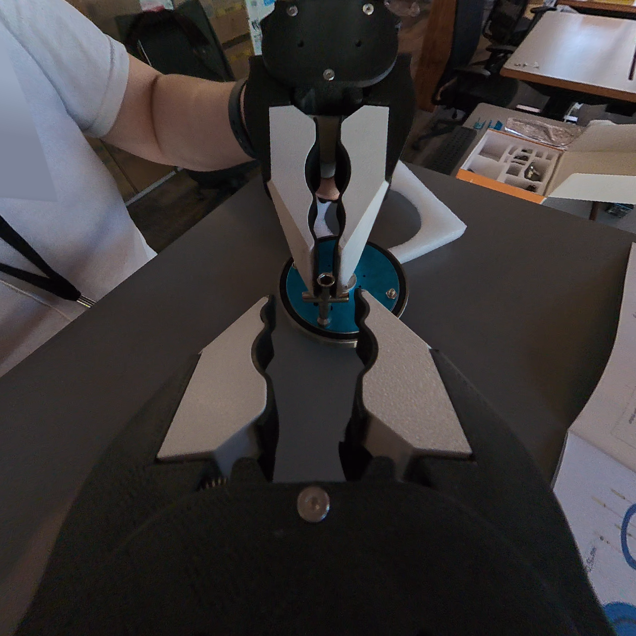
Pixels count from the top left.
1. At what distance from the camera does the blue disc near <377, 275> appear?
0.196 metres
2. The open parts box near <516, 161> farther than the round cut-out near <437, 227> by?
0.777 metres
3. Estimate how far from the lens the point at <241, 407> is.
0.073 metres
4. Looking at this photo, what's the depth of the dark table near <499, 309>?
0.209 metres
5. Guess how far the point at <61, 141> is from the lens.
0.251 metres
6. What distance separates the open parts box near <516, 161> from the round cut-out near <437, 227>?
1.132 metres
7. Depth reading at the point at <463, 190>?
0.285 metres
8. What's the camera's distance to the point at <50, 472>?
0.158 metres
